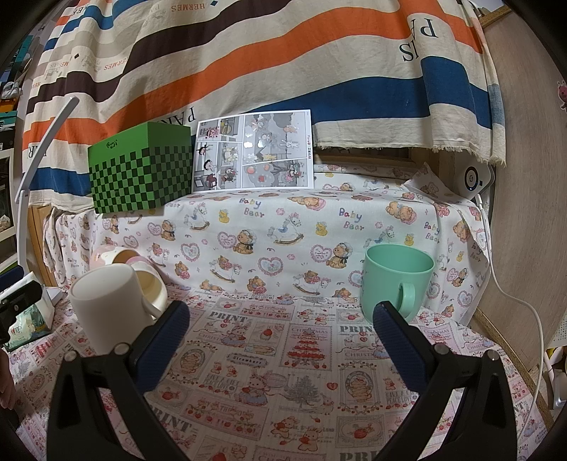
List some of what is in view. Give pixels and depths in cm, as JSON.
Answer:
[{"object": "green cup", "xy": [397, 280], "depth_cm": 20.4}]

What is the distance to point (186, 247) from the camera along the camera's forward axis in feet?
1.063

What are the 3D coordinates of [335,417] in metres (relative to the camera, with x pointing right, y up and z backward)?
(0.045, -0.151, -0.134)

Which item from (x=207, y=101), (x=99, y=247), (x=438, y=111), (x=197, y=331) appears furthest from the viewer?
(x=207, y=101)

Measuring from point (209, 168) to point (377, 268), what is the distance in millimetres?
329

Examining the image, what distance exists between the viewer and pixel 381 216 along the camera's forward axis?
10.40 inches

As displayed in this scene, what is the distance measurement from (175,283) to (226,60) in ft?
1.448

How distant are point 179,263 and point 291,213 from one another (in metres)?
0.207

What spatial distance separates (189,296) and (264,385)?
0.662ft

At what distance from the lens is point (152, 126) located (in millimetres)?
248

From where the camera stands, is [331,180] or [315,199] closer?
[315,199]

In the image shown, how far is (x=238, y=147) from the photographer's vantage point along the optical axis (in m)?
0.370

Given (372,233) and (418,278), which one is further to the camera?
(372,233)

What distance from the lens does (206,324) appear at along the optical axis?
25.9 centimetres

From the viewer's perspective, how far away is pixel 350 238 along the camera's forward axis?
27.9 cm

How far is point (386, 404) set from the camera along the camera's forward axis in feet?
0.448

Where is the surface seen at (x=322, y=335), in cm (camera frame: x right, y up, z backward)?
(4.9, -11.6, -24.1)

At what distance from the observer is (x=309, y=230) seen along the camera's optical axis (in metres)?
0.281
